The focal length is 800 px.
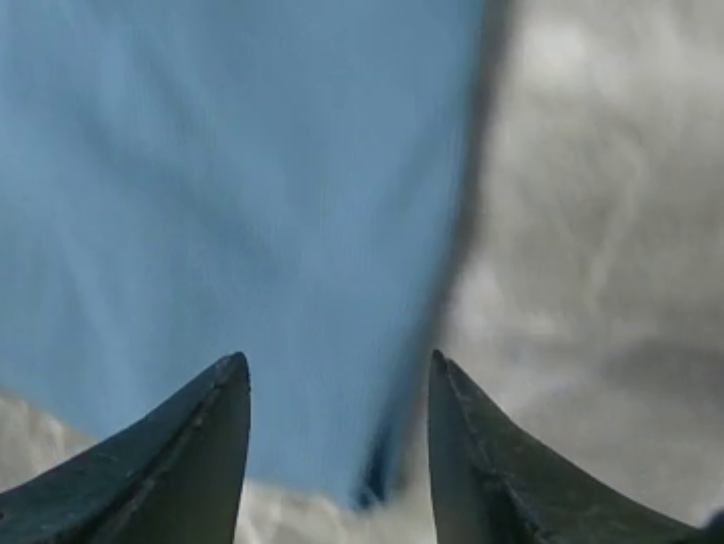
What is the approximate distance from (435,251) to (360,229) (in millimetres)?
19

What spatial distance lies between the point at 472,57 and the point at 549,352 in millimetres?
71

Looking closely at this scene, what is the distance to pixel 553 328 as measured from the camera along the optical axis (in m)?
0.19

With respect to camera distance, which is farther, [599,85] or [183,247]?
[183,247]

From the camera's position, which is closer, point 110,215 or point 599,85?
point 599,85

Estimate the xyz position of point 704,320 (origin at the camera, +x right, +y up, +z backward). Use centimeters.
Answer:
(7.4, -1.0, -17.1)

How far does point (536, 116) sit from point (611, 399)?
0.07m

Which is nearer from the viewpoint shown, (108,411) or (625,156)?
(625,156)

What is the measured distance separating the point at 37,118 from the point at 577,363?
16.2 cm

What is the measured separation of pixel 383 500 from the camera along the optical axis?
0.22m

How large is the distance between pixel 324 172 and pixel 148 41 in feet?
0.20

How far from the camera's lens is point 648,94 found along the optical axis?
0.538 feet

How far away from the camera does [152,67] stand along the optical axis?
0.681ft

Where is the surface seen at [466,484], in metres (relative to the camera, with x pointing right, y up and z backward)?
(0.012, -0.025, -0.092)

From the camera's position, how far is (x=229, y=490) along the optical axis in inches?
5.03

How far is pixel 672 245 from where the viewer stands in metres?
0.17

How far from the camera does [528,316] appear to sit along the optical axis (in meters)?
0.19

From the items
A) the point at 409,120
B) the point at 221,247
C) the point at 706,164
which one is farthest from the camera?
the point at 221,247

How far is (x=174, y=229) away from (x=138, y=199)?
0.01 metres

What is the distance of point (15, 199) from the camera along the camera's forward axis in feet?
0.78

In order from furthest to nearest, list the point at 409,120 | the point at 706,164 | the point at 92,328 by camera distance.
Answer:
1. the point at 92,328
2. the point at 409,120
3. the point at 706,164

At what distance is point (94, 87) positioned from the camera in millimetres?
216

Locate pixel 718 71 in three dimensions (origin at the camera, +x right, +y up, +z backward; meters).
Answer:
(0.071, 0.040, -0.157)
